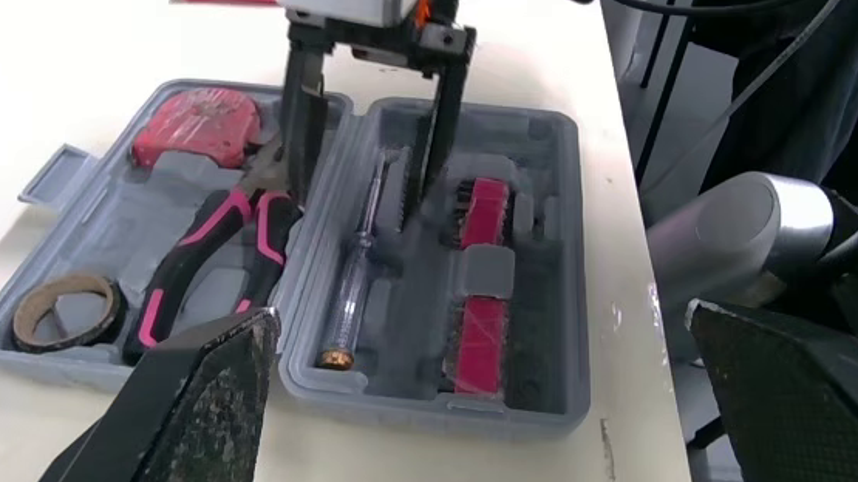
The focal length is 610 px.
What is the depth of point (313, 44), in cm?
23.7
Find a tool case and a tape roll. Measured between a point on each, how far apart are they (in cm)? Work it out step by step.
Tool case: at (124, 213), depth ~ 28.9 cm
Tape roll: at (37, 302), depth ~ 24.8 cm
Difference across the image ~ 4.3 cm
Depth difference = 28.9 - 24.8 = 4.1 cm
Straight-line distance = sqrt(difference across the image**2 + depth difference**2) = sqrt(4.3**2 + 4.1**2) = 5.9 cm
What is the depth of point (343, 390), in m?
0.22
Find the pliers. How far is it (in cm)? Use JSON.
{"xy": [262, 198], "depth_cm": 28.3}
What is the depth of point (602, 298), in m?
0.27
